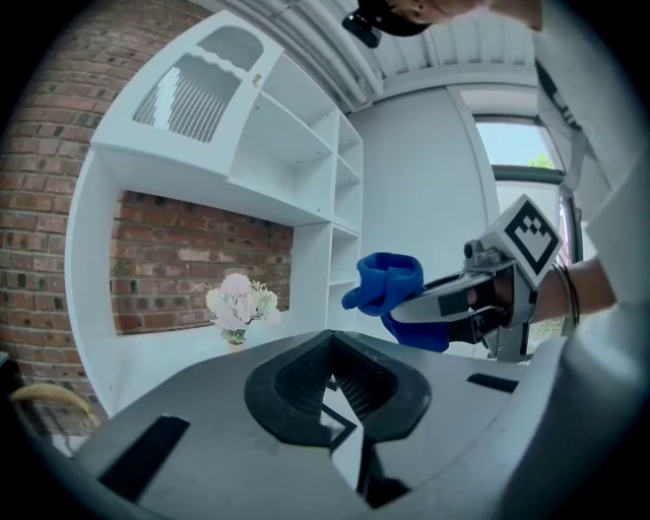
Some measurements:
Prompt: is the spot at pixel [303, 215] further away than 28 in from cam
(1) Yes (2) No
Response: 2

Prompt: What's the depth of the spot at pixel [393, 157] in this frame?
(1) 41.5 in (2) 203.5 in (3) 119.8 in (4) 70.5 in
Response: 1

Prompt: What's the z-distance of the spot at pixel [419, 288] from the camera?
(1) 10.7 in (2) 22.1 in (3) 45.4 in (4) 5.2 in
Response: 4

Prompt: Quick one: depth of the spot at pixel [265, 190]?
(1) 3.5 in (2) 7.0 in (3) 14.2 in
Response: 3

